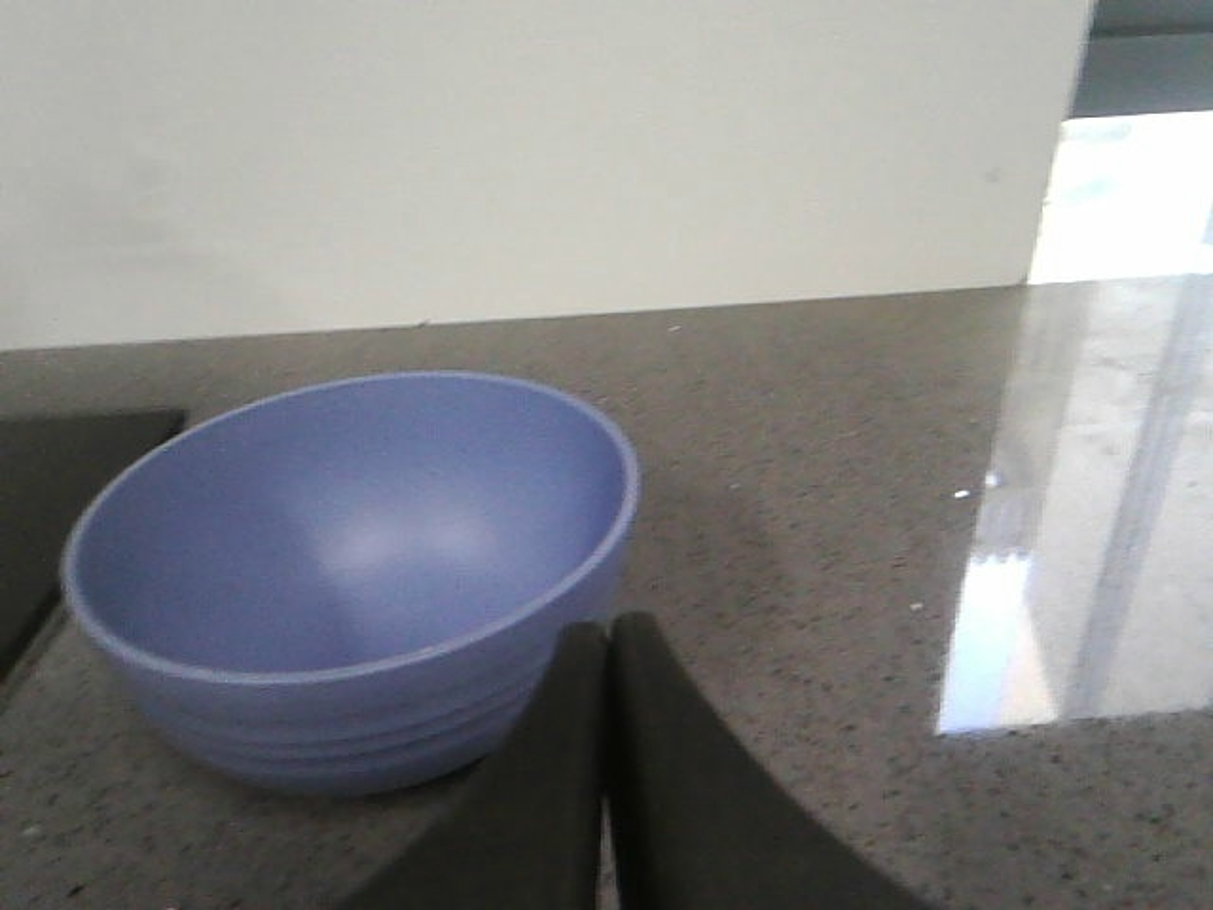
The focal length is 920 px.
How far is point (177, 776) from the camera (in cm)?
26.3
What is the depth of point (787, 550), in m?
0.347
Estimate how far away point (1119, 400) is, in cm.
44.4
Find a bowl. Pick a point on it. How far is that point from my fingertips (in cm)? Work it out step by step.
Where the fingertips would meet: at (619, 687), depth ≈ 11.7 cm
Bowl: at (330, 586), depth ≈ 31.4 cm
Forward = object depth − fingertip depth = 31.4 − 11.7 = 19.7 cm
Right of the fingertips ≈ -9.6 cm
Down from the fingertips ≈ 1.9 cm
Total distance = √(forward² + right² + down²) = √(19.7² + (-9.6)² + 1.9²) = 22.0 cm
